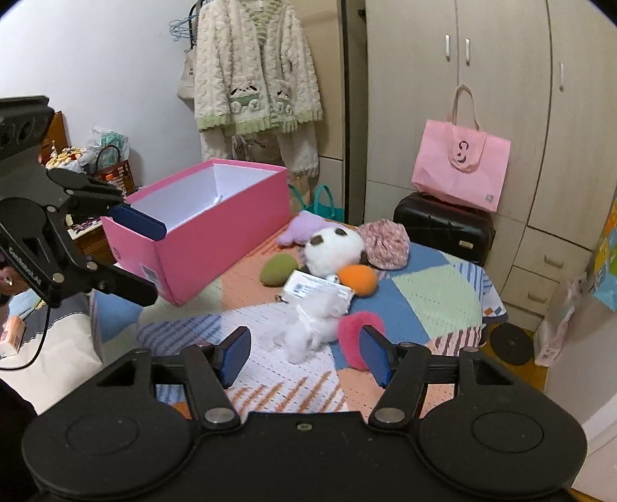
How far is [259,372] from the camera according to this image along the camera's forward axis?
28.5cm

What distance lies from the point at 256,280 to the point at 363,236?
0.569 feet

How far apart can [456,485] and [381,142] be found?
1157 mm

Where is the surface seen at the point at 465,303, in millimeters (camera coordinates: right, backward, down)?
(222, -350, 48)

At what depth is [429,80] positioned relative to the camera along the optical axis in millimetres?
779

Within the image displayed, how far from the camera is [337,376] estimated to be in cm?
27.8

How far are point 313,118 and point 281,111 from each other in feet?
0.47

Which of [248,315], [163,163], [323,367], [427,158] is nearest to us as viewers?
[323,367]

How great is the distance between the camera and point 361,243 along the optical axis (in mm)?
383

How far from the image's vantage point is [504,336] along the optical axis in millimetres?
1026

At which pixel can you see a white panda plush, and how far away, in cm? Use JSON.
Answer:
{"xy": [331, 250], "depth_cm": 37.4}

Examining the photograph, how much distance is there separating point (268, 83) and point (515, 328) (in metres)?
1.50

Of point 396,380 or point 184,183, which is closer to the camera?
point 396,380

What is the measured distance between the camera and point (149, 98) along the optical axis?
1.16m

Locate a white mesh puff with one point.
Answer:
[308, 328]

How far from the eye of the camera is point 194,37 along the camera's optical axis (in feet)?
3.52

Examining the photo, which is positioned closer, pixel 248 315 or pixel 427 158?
pixel 248 315

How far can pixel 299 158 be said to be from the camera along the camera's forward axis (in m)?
1.31

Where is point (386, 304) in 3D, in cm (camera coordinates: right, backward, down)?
(10.6, -35.6, 4.6)

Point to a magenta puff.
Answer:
(356, 331)

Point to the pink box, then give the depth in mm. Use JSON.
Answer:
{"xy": [215, 235], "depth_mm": 387}

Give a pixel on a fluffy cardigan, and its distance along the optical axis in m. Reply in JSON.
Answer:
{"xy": [255, 69], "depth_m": 0.881}
